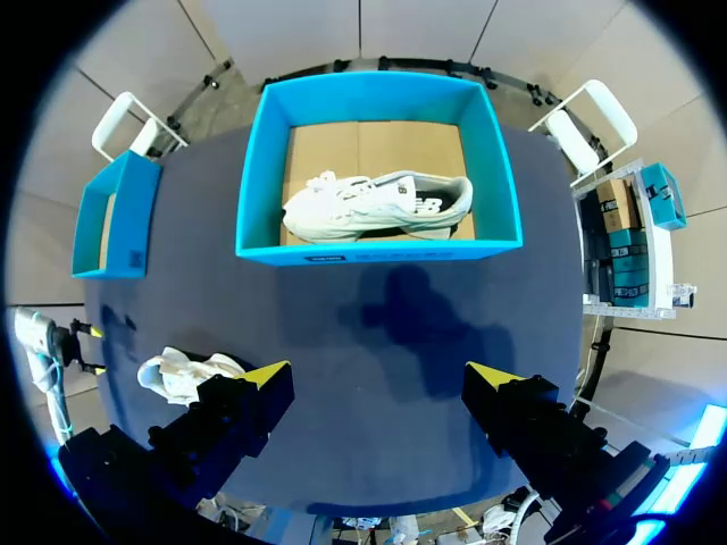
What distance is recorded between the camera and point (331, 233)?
34.5 cm

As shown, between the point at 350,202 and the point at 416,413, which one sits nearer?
the point at 350,202

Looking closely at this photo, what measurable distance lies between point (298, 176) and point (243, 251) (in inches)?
8.41

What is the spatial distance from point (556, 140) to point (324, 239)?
66.2 centimetres

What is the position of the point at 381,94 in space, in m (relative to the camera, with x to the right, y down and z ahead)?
(0.004, -0.329, 0.334)

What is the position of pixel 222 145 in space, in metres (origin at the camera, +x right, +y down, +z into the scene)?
(-0.367, -0.312, 0.405)

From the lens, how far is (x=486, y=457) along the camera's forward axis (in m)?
0.40

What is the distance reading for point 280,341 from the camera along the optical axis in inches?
15.56

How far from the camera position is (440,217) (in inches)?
12.53

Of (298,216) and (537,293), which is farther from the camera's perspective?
(537,293)

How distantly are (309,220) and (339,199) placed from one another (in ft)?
0.19

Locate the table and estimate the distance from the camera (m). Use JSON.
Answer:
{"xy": [329, 386], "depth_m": 0.395}

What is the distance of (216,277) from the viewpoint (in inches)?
15.53

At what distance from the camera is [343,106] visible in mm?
360

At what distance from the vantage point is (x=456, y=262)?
41.2 centimetres

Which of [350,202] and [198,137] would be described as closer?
[350,202]

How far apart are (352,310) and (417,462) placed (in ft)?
1.18

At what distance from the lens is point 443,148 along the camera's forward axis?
416mm
